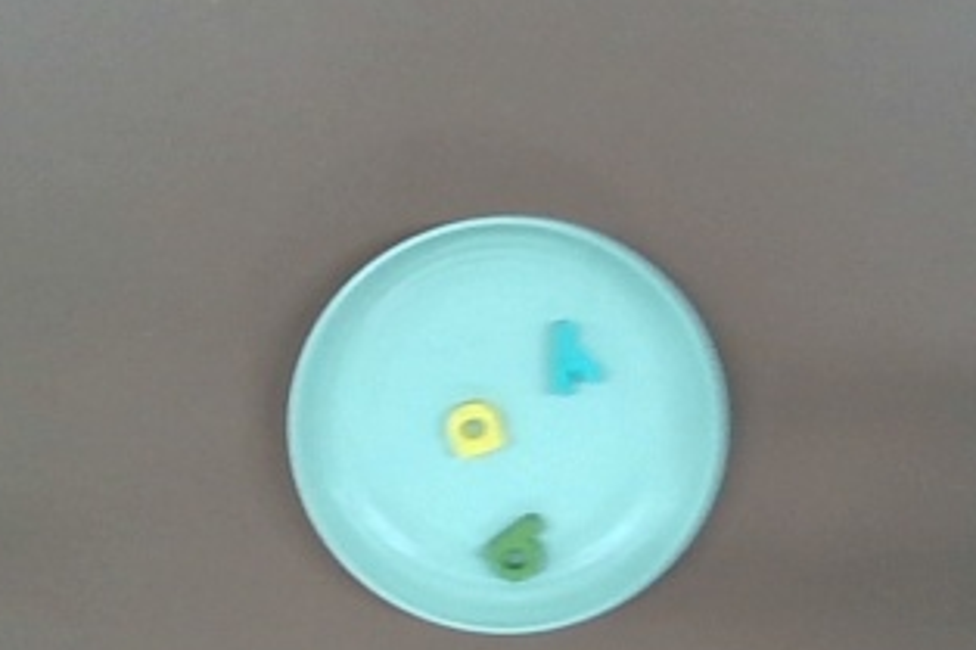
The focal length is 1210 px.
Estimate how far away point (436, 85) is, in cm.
53.0
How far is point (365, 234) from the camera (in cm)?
54.9
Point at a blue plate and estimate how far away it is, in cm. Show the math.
Location: (511, 396)
Opposite edges: (290, 426), (725, 426)
Span in the image = 725 − 290 = 435 px
True span ≈ 19.9 cm
Distance from the camera = focal length × true span ÷ span in the image = 1210 × 19.9 ÷ 435 = 55.4 cm
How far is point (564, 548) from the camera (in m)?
0.586
